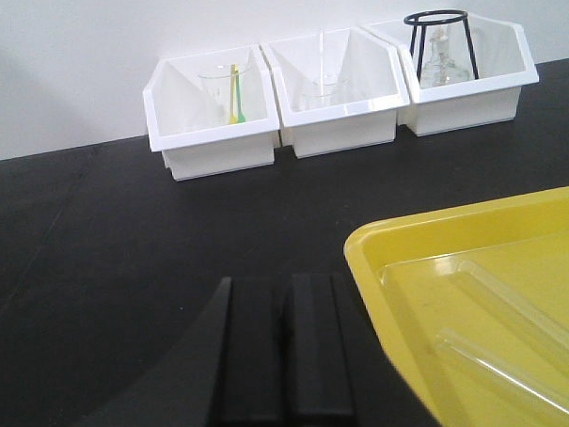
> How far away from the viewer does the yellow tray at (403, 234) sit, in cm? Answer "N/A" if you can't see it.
37.5 centimetres
